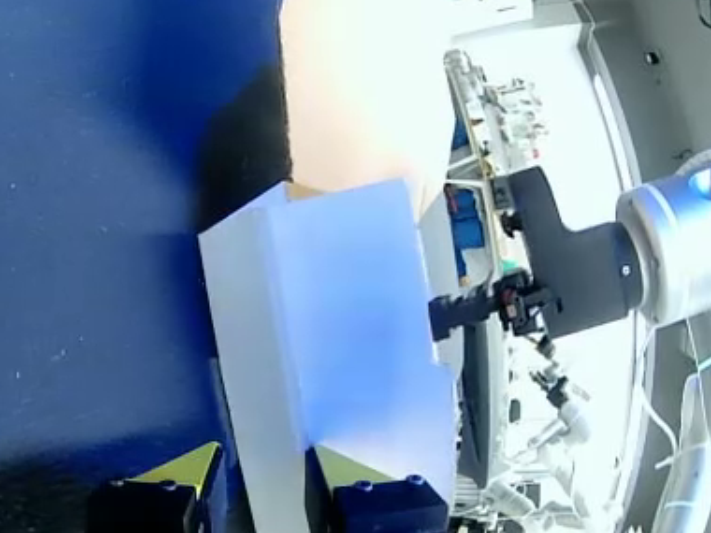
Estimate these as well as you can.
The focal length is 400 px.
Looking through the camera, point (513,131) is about 4.46 meters away.
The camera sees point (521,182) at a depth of 0.25 meters.
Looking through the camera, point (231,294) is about 0.12 meters away.
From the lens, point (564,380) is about 1.35 meters away.
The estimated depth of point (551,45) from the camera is 4.04 meters.
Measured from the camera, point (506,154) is 4.53 meters away.
